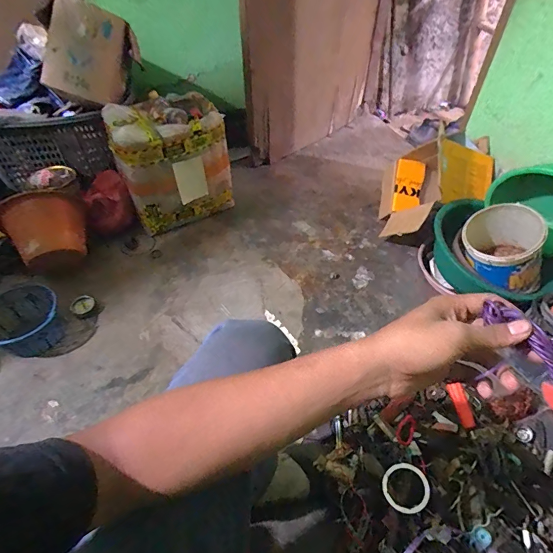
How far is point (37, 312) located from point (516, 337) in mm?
1092

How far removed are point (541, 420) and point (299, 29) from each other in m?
1.369

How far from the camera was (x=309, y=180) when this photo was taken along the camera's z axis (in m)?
1.442

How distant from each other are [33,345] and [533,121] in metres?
1.460

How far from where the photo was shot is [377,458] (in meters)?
0.716

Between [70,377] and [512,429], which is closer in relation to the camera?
[512,429]

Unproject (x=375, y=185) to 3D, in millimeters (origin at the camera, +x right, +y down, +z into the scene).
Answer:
(380, -346, 1413)

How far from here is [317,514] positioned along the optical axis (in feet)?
2.298

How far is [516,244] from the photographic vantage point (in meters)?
1.028

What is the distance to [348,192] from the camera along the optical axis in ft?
4.540

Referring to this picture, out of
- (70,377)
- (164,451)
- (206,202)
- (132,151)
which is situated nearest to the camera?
(164,451)

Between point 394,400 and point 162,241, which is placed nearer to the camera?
point 394,400

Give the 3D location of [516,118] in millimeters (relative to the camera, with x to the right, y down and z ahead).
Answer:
(690, -454, 1060)

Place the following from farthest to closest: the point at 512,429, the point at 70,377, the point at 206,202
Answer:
the point at 206,202, the point at 70,377, the point at 512,429

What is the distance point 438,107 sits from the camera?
2.087 metres

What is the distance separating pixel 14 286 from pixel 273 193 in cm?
87.4

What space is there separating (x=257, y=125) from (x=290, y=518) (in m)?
1.302

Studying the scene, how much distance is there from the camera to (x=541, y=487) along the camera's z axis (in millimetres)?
679

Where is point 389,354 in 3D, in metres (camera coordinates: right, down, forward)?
(0.091, 0.063, 0.294)

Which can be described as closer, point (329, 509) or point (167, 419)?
point (167, 419)

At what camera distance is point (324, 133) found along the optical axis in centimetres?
168.1

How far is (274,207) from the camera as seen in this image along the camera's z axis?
135.3cm

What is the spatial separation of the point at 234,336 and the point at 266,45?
4.050 feet
